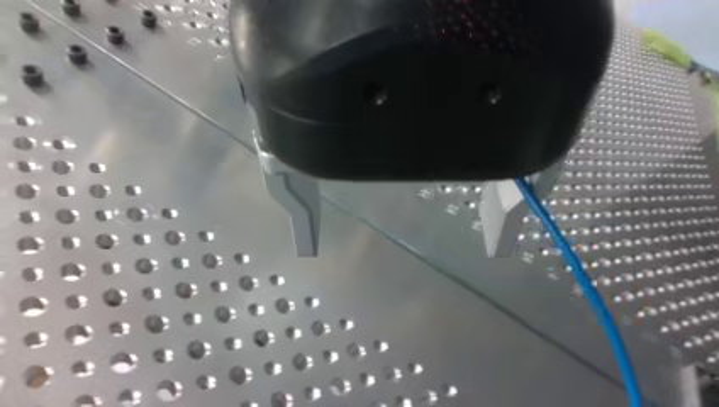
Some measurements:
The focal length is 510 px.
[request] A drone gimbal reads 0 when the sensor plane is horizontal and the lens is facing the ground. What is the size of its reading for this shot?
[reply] 47°
